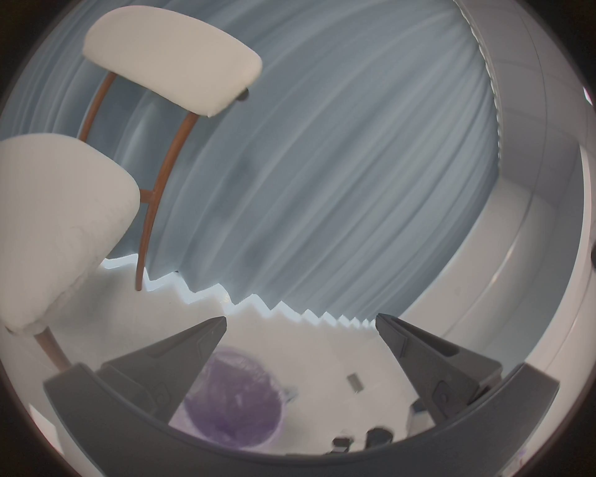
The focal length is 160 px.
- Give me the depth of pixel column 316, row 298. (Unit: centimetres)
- ~90.3 cm.
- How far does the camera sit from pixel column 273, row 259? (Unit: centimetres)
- ~61.0 cm.
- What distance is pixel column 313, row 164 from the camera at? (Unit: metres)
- ~0.555 m.
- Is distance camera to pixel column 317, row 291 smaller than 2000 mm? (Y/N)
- Y.
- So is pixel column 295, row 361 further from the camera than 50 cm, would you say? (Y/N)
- Y.
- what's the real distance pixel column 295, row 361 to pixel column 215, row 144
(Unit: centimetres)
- ~91.2 cm.
